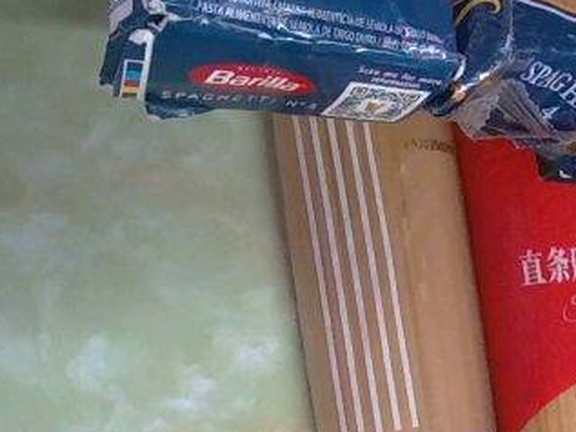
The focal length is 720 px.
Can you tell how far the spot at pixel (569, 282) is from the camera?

227 millimeters

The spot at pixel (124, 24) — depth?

141 millimeters

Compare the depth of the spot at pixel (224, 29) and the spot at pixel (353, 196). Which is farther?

the spot at pixel (353, 196)

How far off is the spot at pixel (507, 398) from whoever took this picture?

227 millimeters

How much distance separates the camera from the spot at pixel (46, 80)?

227 millimeters

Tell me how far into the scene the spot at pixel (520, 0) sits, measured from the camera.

170 millimeters

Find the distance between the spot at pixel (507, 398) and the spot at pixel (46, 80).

175 millimeters

